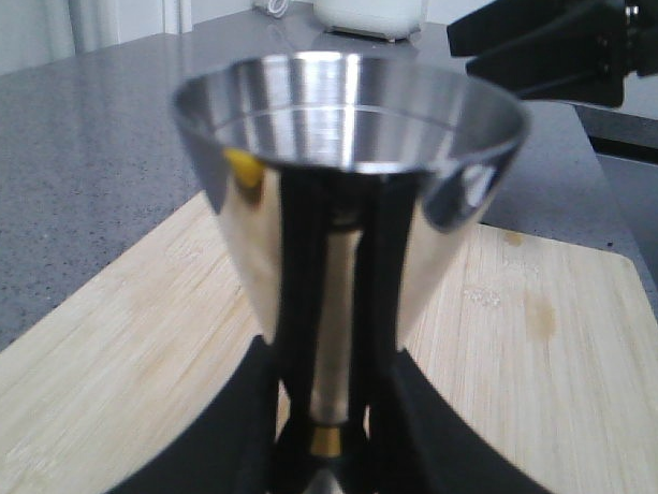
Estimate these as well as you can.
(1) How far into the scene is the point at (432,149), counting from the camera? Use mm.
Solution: 103
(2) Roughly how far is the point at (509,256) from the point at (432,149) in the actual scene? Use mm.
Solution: 238
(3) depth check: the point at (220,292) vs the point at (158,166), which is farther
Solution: point at (158,166)
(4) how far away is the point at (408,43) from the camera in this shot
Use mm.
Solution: 979
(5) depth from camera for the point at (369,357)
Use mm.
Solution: 81
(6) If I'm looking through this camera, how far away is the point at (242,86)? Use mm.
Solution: 97
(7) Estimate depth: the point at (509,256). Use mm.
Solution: 322
